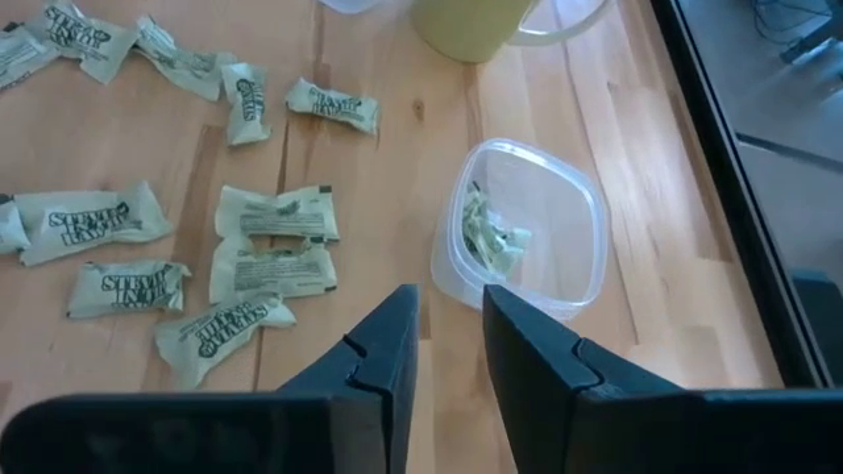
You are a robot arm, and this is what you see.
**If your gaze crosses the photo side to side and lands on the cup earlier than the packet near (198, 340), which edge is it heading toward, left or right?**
left

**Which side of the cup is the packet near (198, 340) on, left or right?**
left

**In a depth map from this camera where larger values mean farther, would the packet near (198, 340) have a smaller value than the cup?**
yes

